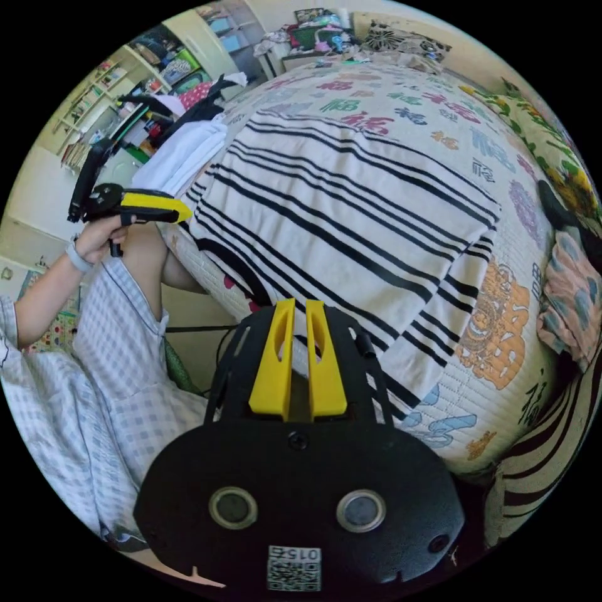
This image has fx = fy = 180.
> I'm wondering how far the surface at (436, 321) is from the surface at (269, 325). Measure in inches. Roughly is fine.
7
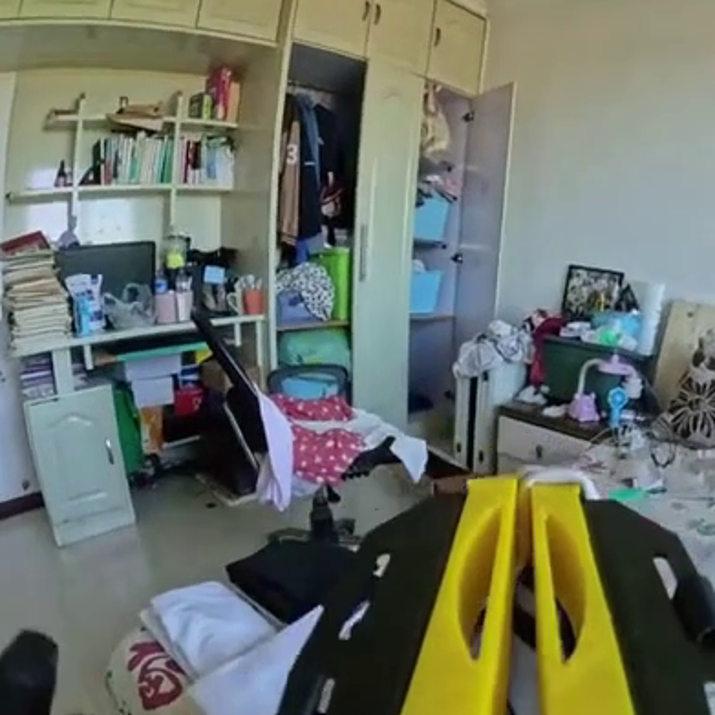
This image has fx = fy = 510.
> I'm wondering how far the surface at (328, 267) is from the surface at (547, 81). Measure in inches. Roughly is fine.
60
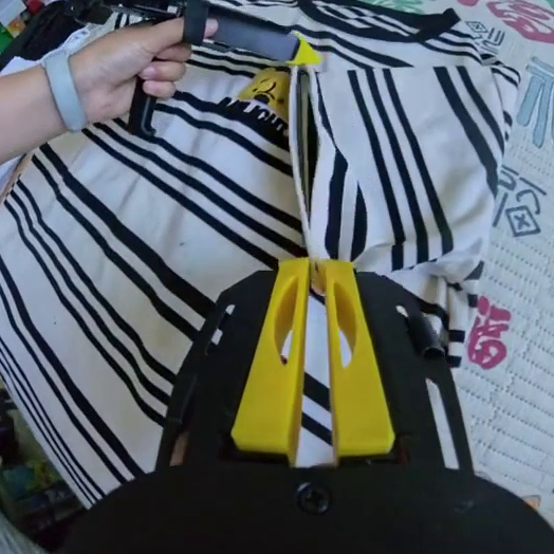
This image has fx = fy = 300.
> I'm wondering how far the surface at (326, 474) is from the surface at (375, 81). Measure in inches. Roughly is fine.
11
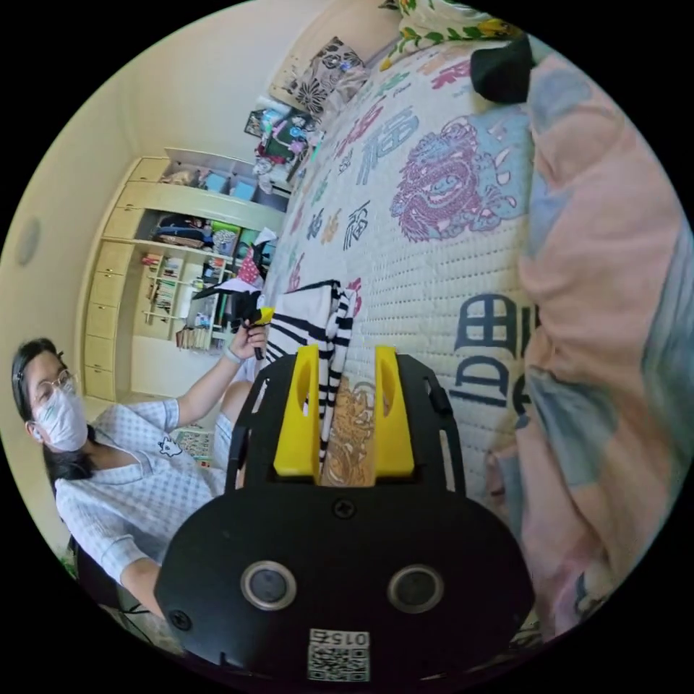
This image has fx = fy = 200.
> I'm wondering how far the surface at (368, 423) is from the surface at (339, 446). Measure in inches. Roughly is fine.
2
